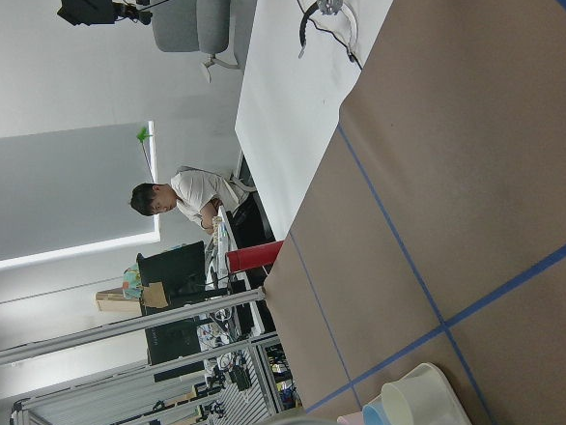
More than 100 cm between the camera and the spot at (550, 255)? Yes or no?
No
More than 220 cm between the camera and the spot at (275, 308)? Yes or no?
No
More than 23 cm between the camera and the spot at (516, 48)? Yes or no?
Yes
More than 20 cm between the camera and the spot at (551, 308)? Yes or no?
Yes
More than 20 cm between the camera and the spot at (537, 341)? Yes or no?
Yes
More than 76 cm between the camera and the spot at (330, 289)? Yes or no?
Yes
